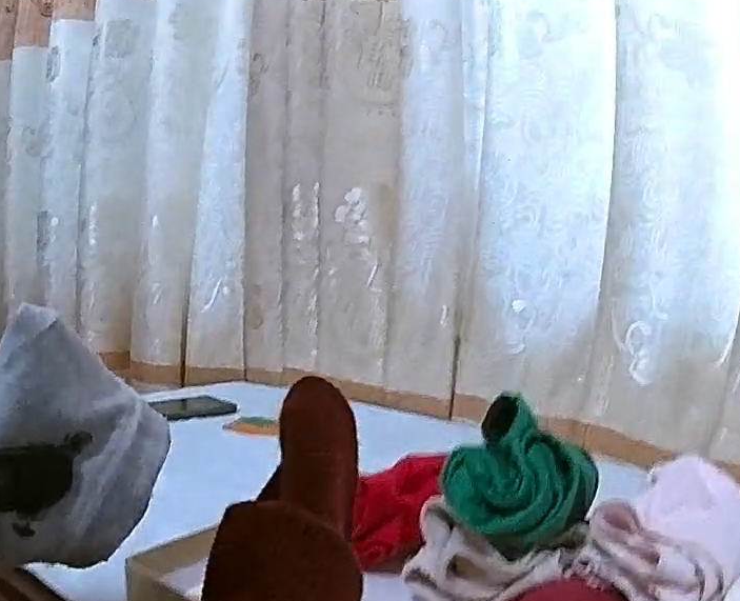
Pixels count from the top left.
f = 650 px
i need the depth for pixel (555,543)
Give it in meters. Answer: Close to 0.280 m.
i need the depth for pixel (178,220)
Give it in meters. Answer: Close to 0.970 m.
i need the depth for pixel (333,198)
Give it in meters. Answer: Close to 0.848 m.
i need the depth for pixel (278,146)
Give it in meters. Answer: Close to 0.876 m.
